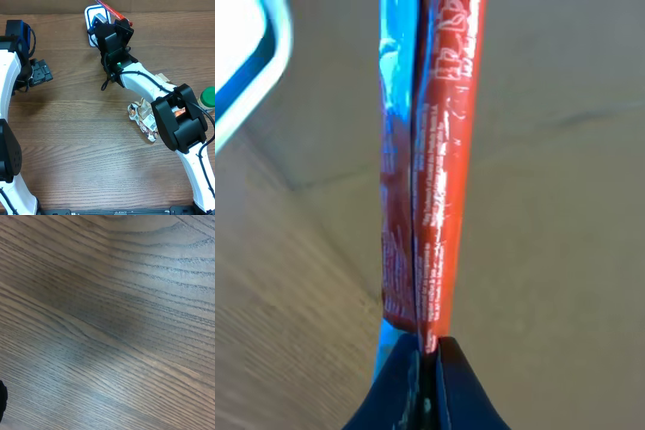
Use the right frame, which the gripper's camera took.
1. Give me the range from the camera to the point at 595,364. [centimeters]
36.6 cm.
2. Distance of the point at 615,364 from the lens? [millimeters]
360 mm.
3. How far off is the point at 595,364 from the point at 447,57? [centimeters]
36.8 cm.
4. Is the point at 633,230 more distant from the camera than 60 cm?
No.
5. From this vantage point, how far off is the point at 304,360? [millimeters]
233 mm.
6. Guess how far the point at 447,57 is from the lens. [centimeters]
8.0 cm.
